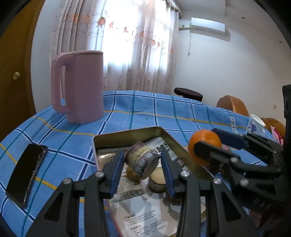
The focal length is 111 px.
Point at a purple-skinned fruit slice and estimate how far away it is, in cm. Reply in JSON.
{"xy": [142, 160], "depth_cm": 10.9}
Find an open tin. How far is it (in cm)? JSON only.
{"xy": [127, 134], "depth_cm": 22.3}
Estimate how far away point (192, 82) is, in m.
2.252
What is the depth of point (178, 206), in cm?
13.1
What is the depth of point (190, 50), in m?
1.962
